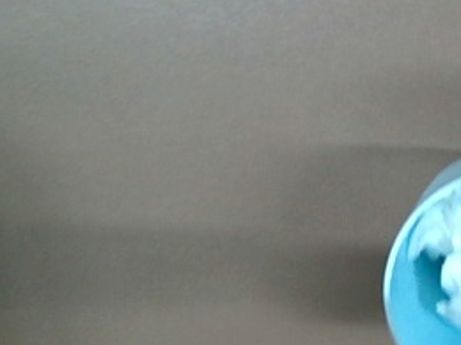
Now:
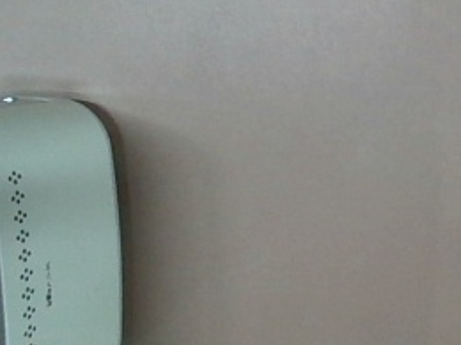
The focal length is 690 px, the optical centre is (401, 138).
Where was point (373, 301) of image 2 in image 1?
out of view
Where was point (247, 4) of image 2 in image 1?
out of view
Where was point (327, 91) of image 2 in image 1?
[261, 5]
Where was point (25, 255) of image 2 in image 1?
out of view
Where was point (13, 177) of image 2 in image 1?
out of view
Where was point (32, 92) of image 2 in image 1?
out of view
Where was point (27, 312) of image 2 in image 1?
out of view
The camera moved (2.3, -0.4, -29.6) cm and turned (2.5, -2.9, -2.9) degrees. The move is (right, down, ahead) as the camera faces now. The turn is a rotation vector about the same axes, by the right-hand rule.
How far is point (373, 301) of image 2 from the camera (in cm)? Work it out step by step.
Match in image 1: out of view, so can't triangulate
Depth by eye ≈ 59.1 cm
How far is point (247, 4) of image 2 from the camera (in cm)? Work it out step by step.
Match in image 1: out of view, so can't triangulate
Depth by eye ≈ 57.3 cm
